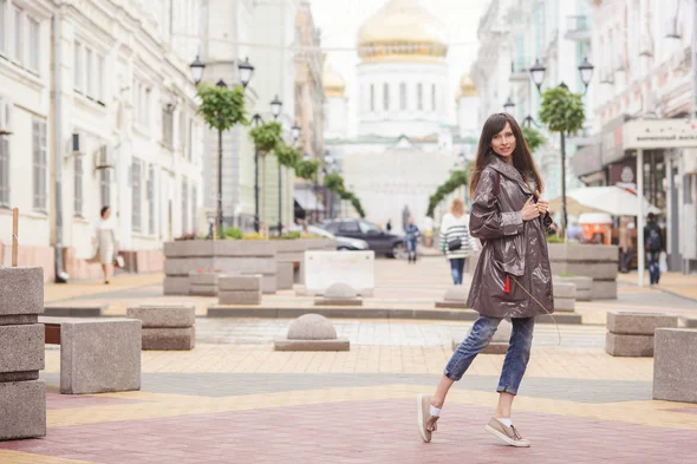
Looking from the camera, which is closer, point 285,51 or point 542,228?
point 542,228

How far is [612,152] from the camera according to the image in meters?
43.4

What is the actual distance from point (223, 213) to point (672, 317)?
45.4m

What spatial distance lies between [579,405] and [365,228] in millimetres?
50499

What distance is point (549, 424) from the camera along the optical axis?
8635 millimetres

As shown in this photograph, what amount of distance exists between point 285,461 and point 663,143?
22017 millimetres

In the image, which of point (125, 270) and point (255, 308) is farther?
point (125, 270)

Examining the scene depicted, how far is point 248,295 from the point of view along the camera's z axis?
20873mm

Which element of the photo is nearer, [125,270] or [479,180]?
[479,180]

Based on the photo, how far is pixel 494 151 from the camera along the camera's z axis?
27.0ft

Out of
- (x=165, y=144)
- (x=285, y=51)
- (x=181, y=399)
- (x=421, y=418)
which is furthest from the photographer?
(x=285, y=51)

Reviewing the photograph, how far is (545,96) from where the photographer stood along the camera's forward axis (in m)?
31.7

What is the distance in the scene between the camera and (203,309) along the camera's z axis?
20.9 m

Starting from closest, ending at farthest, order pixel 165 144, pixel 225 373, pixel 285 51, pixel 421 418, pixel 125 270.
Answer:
pixel 421 418, pixel 225 373, pixel 125 270, pixel 165 144, pixel 285 51

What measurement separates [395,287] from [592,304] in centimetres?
678

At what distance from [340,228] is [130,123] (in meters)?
20.1

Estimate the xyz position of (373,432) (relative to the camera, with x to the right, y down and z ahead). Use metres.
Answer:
(0.14, 1.14, 8.14)

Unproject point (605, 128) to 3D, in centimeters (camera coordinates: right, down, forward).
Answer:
(850, -344, 4736)

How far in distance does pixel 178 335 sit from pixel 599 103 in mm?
38575

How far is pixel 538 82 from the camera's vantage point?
3276 cm

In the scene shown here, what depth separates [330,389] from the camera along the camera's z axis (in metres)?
10.6

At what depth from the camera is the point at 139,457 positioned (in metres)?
7.21

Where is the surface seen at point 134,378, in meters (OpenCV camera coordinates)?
(-1.57, 1.07, 10.45)
